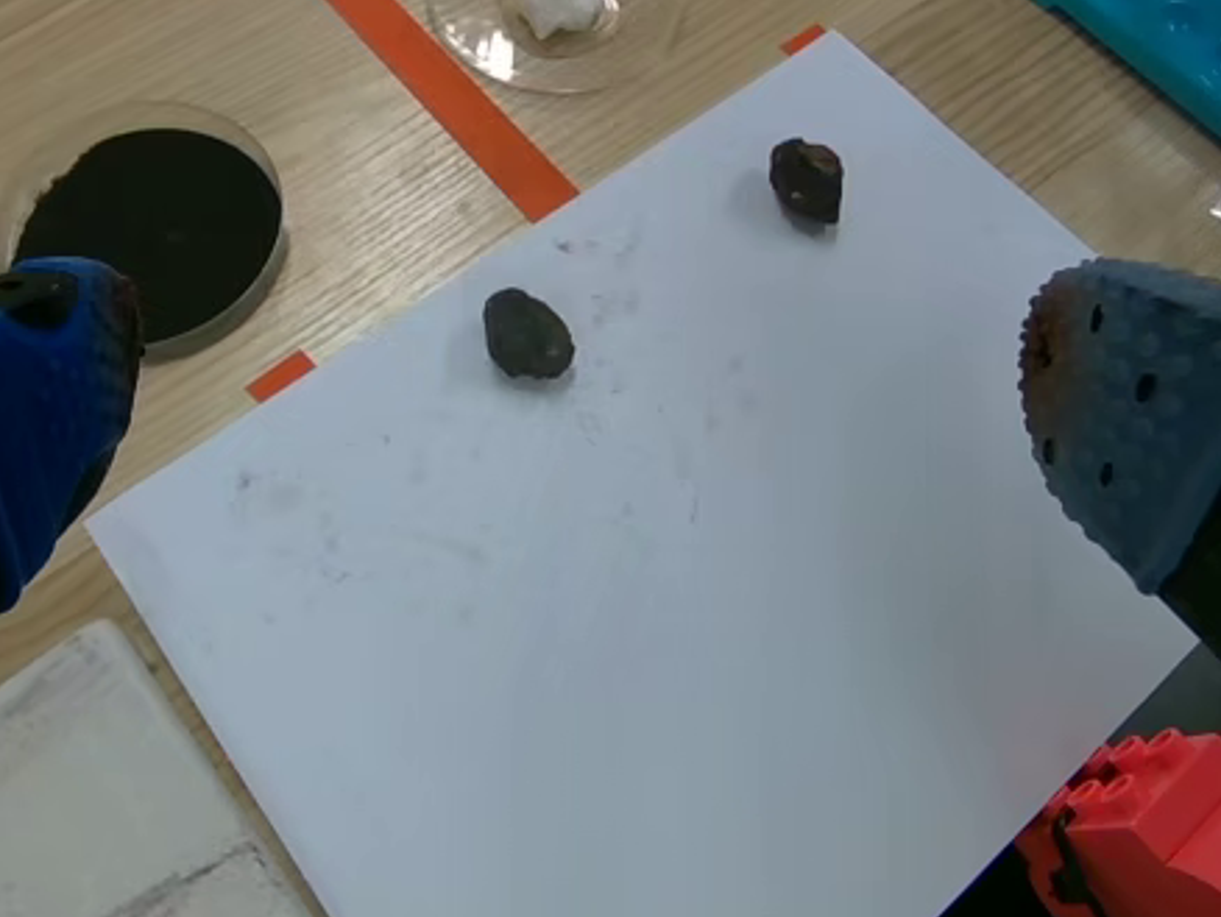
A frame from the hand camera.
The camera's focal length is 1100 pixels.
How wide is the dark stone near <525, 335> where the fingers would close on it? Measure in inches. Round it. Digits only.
1
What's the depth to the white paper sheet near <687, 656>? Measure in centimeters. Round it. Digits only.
29
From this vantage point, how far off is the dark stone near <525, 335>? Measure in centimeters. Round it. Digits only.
31
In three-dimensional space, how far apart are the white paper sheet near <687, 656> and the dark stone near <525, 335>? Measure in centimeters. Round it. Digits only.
10
